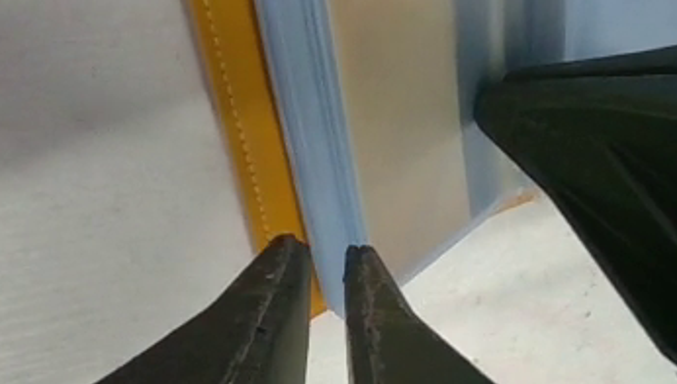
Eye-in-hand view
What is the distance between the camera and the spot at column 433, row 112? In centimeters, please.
20.9 centimeters
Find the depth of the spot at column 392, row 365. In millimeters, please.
90 millimeters
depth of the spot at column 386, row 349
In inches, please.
3.7 inches
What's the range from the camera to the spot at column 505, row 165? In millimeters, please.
234 millimeters
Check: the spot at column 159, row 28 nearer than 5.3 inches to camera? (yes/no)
no
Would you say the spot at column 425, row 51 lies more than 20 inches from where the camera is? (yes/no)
no
